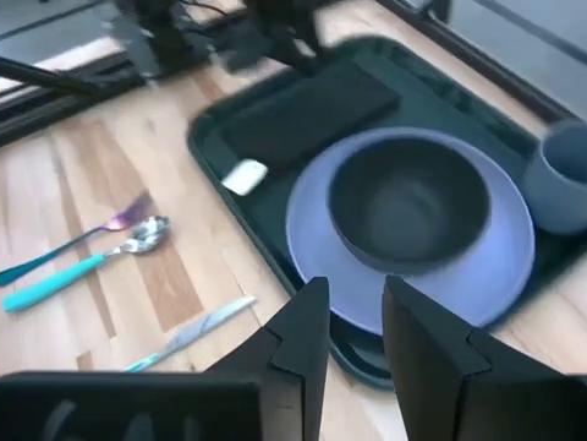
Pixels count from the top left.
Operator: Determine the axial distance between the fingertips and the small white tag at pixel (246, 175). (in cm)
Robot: It's 38.0 centimeters.
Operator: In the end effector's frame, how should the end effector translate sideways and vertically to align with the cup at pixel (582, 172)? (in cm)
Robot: The sideways and vertical offset from the gripper's axis to the cup at pixel (582, 172) is 26.5 centimeters right and 3.8 centimeters down.
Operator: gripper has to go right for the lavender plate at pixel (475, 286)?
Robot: Yes.
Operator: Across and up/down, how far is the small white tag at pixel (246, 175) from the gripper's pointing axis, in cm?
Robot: Go 9.7 centimeters left and 6.0 centimeters down.
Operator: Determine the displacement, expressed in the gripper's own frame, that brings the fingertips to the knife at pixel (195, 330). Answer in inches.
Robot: It's 5.3 inches left, 7.4 inches down and 9.7 inches forward.
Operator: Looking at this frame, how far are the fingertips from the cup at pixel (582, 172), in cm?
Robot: Something like 40.7 centimeters.
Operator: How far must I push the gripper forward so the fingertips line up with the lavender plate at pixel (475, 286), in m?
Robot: Still 0.249 meters.
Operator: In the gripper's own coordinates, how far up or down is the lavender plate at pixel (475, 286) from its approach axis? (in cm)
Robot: Move the gripper 13.9 centimeters down.
